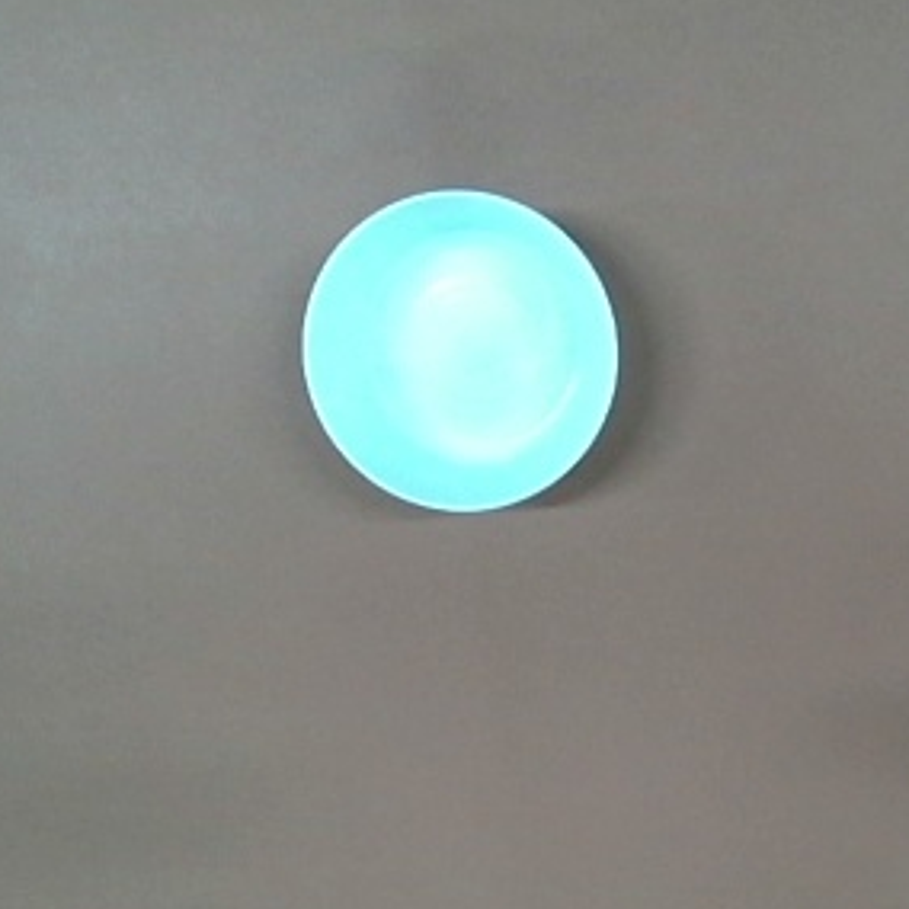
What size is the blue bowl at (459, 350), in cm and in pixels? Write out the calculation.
Actual size: about 12.0 cm
Edges: (460, 193), (460, 510)
Size in pixels = 510 - 193 = 317 px
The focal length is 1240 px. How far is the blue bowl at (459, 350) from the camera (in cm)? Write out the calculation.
Distance = focal length * actual size / size in pixels = 1240 * 12.0 / 317 = 46.9 cm
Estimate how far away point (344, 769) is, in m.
0.554
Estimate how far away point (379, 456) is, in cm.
49.1
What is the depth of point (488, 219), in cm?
47.2
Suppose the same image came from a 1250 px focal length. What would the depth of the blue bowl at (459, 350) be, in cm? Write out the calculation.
Distance = focal length * actual size / size in pixels = 1250 * 12.0 / 317 = 47.3 cm
